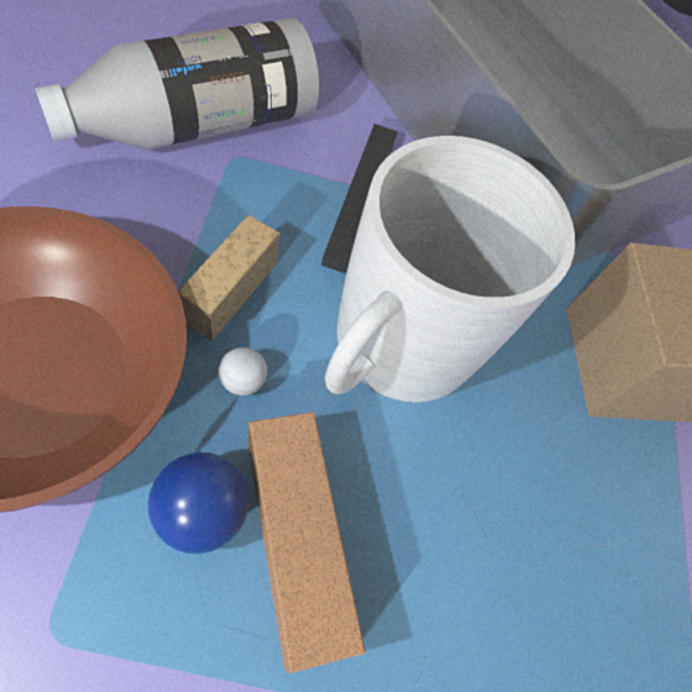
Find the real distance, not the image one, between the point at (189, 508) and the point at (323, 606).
about 2.8 inches

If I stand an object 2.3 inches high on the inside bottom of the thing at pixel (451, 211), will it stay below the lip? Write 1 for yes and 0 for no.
1

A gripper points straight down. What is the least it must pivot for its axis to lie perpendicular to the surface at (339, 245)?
about 0°

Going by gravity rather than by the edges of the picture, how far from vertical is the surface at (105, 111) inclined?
about 26°

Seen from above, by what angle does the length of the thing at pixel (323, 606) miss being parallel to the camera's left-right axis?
about 77°

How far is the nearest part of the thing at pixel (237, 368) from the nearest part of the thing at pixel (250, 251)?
about 0.7 inches

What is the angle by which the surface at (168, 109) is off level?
about 66°

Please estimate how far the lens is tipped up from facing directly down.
about 29°

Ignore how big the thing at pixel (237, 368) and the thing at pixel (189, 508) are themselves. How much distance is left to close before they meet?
about 1.5 inches

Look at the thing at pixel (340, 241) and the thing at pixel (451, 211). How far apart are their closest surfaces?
about 0.4 inches

